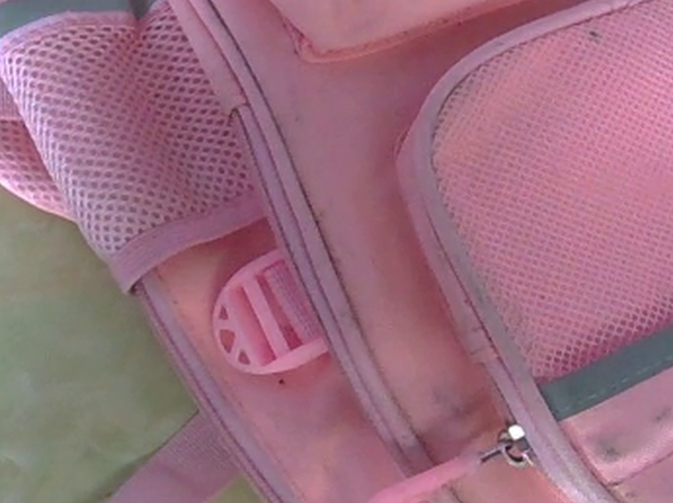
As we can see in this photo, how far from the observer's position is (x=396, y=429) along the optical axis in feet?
0.634

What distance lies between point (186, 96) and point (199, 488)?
131mm

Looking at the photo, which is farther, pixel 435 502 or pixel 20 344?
pixel 20 344

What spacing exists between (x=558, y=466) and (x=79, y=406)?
0.159m

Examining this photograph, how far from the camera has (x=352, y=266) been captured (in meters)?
0.200

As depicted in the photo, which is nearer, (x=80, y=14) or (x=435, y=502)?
(x=435, y=502)

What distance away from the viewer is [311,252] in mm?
195

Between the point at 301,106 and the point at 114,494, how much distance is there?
0.143 meters

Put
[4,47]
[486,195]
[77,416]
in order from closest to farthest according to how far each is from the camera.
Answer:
[486,195]
[4,47]
[77,416]

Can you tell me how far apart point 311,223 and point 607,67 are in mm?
93

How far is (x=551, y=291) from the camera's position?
0.190 metres

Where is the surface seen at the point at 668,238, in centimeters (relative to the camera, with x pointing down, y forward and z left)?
(-0.3, 20.5, -8.8)

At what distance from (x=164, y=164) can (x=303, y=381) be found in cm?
7.5

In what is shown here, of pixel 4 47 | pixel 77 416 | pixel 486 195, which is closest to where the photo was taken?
pixel 486 195

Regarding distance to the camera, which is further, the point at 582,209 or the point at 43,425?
the point at 43,425

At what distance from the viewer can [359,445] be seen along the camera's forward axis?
216mm

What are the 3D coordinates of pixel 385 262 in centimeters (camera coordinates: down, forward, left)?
(0.3, 20.3, -1.3)

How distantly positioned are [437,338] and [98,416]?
4.93 inches

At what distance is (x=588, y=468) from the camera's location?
177 millimetres

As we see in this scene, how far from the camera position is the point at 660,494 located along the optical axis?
0.593ft

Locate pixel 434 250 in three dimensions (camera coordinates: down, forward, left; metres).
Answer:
(0.000, 0.188, -0.024)

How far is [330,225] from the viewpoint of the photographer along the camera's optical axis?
0.200 m

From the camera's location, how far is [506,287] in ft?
0.614
